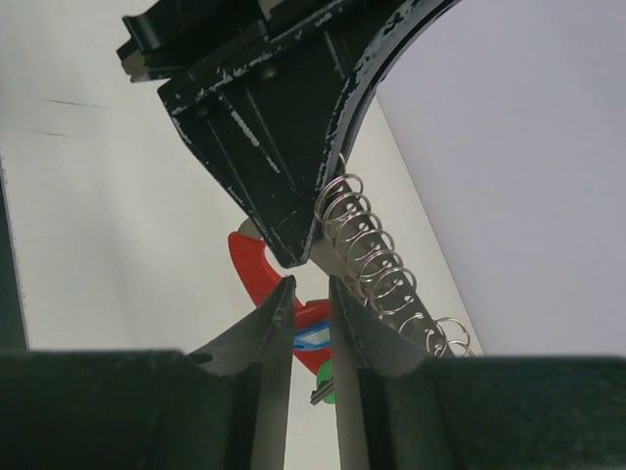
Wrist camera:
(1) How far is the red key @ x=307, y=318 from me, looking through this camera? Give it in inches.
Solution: approx. 7.2 in
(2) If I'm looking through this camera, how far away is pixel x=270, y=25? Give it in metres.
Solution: approx. 0.110 m
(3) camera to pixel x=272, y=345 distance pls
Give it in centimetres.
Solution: approx. 8.5 cm
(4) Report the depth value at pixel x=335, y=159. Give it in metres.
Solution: approx. 0.143 m
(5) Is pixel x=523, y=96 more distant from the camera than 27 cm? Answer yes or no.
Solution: yes
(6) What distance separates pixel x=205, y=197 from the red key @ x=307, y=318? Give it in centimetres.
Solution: approx. 32.1 cm
